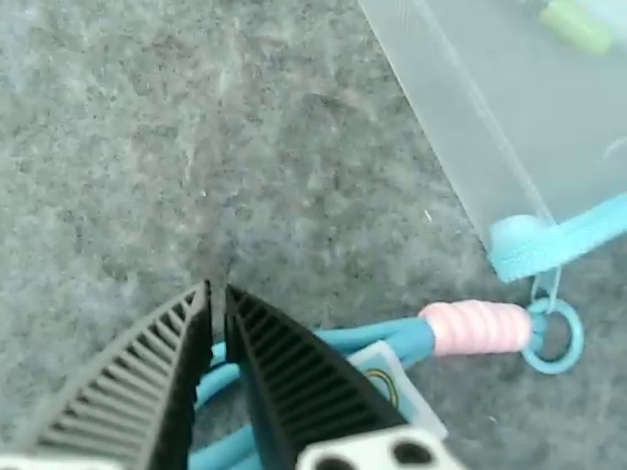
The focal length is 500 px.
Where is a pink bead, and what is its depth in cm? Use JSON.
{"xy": [478, 326], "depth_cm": 14.2}
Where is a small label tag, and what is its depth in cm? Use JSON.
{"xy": [382, 370], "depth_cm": 12.3}
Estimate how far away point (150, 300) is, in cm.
14.6
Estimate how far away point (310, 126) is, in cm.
16.4
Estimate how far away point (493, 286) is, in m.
0.152
